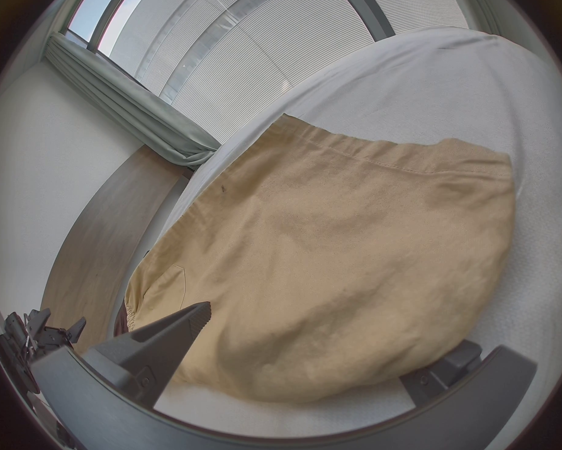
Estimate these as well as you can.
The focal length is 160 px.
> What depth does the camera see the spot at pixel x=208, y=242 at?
Maybe 7.8 in.
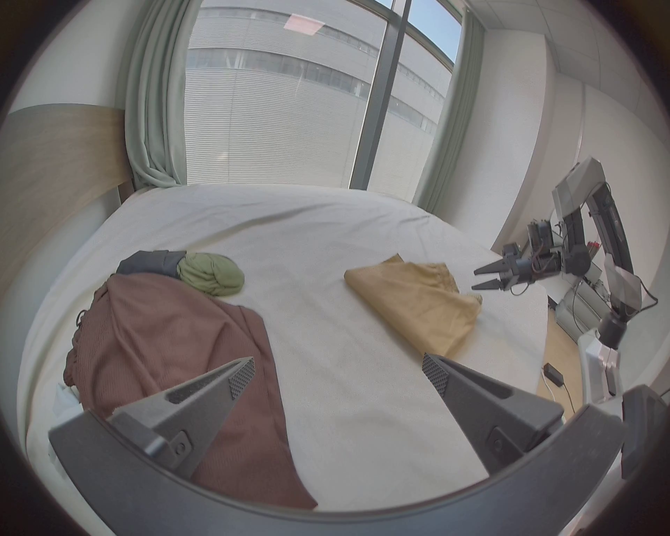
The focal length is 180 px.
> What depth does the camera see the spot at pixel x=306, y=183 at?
Maybe 51.3 in.
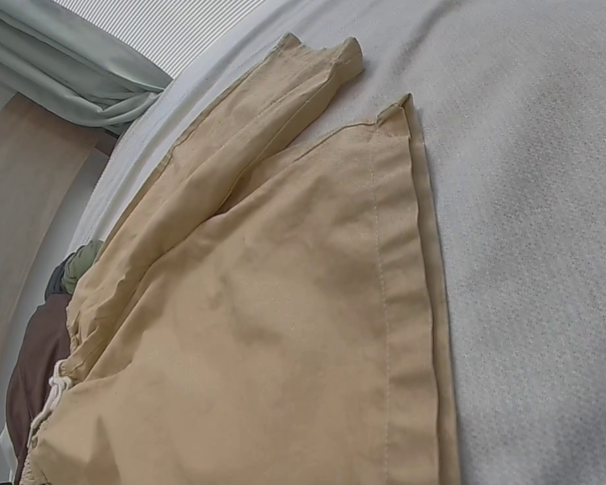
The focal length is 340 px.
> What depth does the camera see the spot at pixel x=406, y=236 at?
Maybe 5.4 in.
